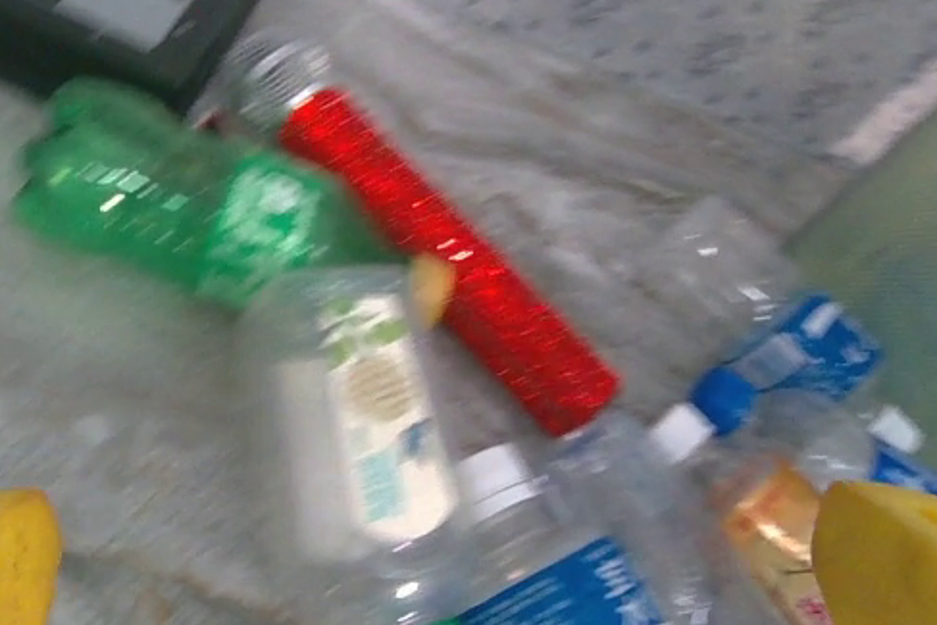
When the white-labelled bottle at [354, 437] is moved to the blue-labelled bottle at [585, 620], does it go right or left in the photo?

Right

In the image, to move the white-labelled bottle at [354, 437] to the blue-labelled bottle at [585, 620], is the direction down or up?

Down

